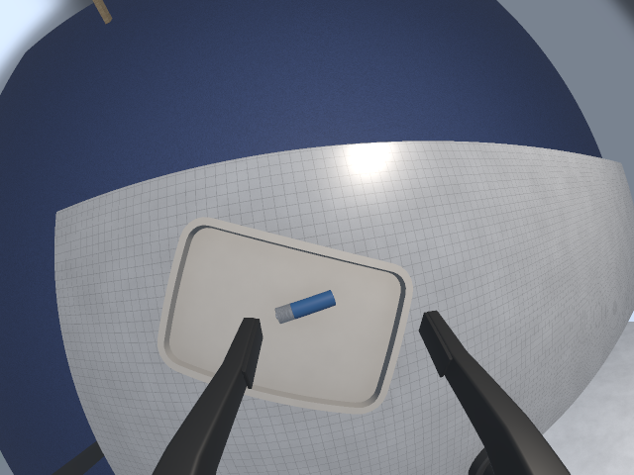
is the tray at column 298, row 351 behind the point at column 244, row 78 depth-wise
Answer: no
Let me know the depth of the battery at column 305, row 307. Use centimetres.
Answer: I'd say 19.7 centimetres.
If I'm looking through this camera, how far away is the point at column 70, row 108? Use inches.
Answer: Close to 42.3 inches.
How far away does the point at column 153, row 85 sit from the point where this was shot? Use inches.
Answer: 45.6 inches from the camera.
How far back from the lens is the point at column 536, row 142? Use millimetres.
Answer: Its depth is about 1424 millimetres.
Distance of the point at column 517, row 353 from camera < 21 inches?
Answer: yes
